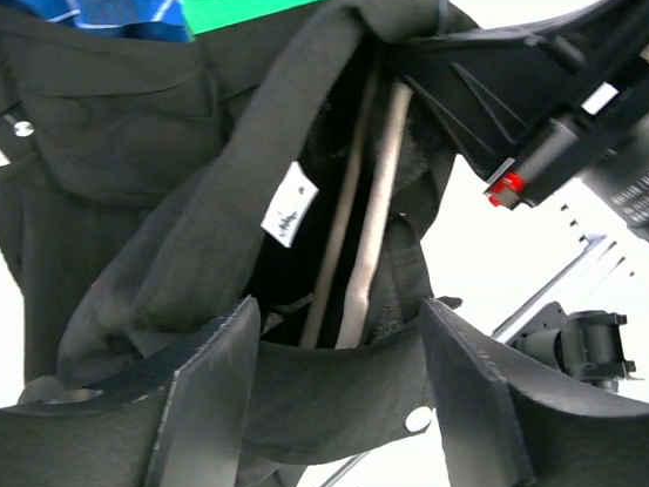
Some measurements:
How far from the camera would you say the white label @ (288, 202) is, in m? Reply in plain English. Seen from the camera, the white label @ (288, 202) lies at a depth of 0.20 metres.
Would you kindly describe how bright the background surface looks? The background looks very bright and washed out to white.
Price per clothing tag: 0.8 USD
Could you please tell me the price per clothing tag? The price per clothing tag is 0.8 USD.
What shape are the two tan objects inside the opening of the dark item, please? Long and thin, like sticks
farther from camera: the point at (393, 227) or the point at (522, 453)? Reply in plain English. Checking the point at (393, 227) against the point at (522, 453), the farther from the camera turns out to be the point at (393, 227).
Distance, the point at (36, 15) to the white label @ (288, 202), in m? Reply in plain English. The point at (36, 15) and the white label @ (288, 202) sit about 0.25 metres from each other.
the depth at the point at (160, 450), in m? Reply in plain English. The depth at the point at (160, 450) is 0.07 metres.
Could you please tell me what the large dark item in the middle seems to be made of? It seems to be made of black fabric.
